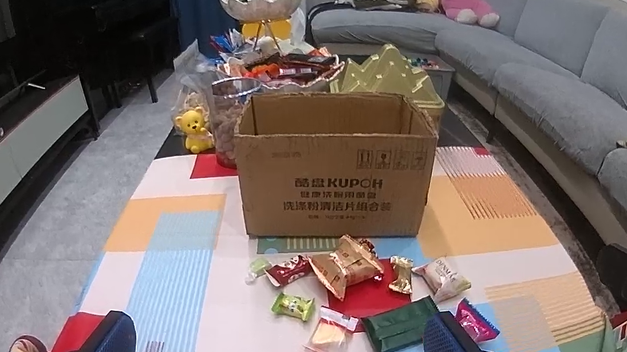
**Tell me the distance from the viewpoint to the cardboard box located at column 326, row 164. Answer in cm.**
It's about 39.0 cm away.

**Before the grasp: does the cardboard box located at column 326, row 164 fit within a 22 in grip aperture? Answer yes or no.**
Yes

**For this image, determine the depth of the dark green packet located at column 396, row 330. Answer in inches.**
Around 13.4 in.

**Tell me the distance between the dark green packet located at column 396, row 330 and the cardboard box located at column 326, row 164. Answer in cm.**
19.6 cm

